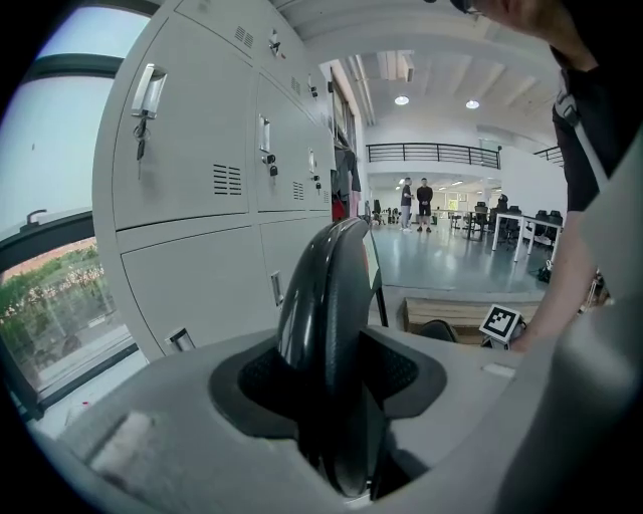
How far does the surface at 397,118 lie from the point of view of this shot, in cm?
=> 497.6
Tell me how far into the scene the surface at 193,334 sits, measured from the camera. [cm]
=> 19.8
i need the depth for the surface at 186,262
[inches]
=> 7.7
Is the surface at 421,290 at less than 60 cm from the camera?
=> no
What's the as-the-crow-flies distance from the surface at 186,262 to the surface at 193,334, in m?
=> 0.129
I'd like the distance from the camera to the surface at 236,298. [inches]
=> 11.7
